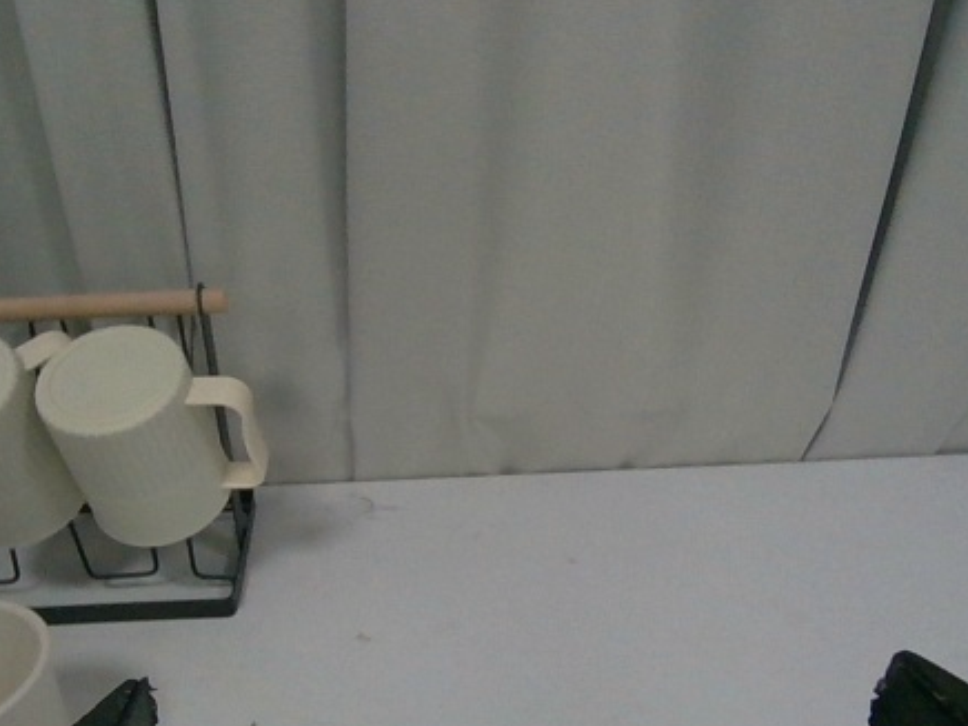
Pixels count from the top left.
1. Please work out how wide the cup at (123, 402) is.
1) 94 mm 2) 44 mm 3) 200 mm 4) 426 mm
1
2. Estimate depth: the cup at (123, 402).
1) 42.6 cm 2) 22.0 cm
1
